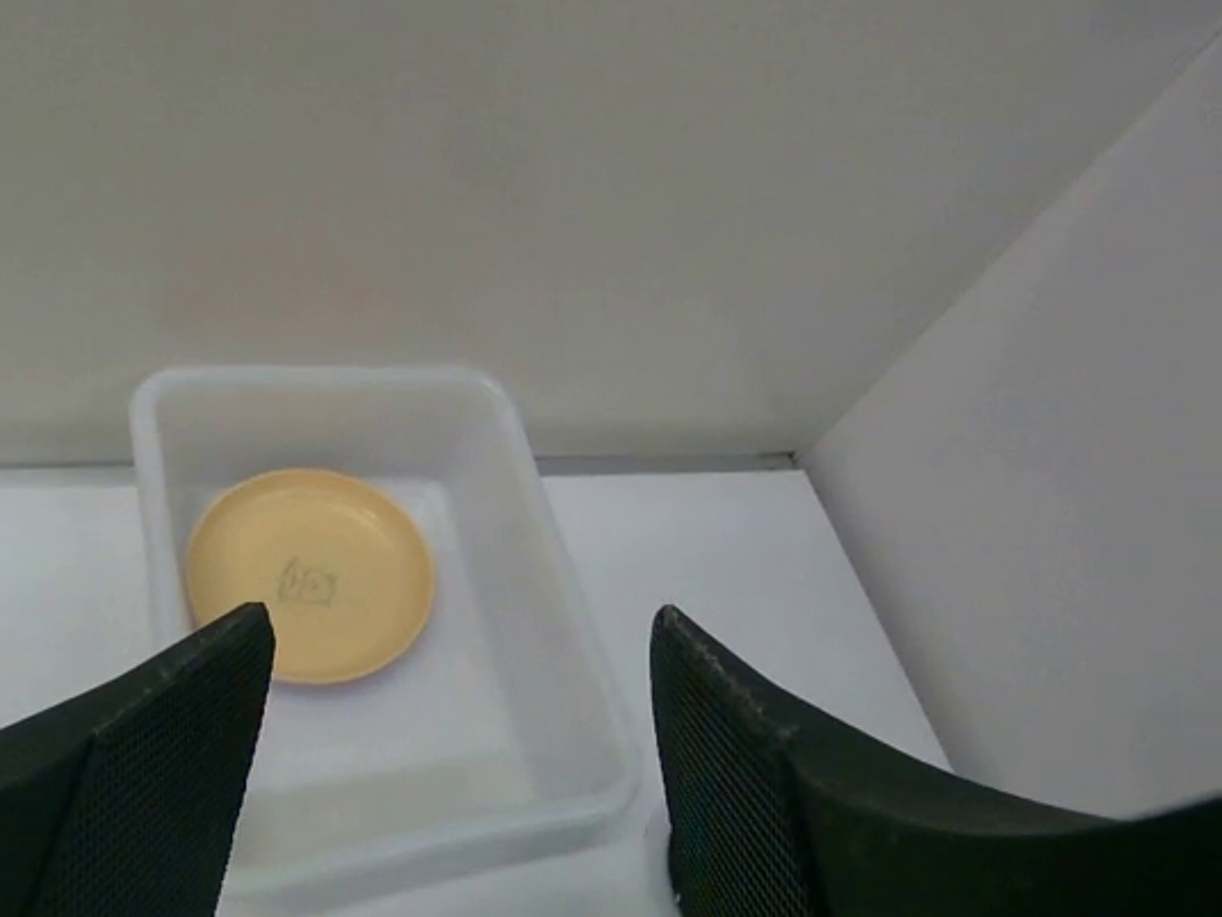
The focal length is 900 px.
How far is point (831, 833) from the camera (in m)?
0.067
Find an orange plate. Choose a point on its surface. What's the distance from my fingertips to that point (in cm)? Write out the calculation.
Where the fingertips would meet: pixel (456, 615), depth ≈ 14.9 cm
Orange plate: pixel (306, 541), depth ≈ 74.7 cm
Forward = object depth - fingertip depth = 74.7 - 14.9 = 59.8 cm
Right of the fingertips ≈ -14.9 cm
Down from the fingertips ≈ 0.6 cm
Total distance = √(forward² + right² + down²) = √(59.8² + (-14.9)² + 0.6²) = 61.6 cm
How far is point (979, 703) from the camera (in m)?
0.864
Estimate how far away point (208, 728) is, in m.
0.115
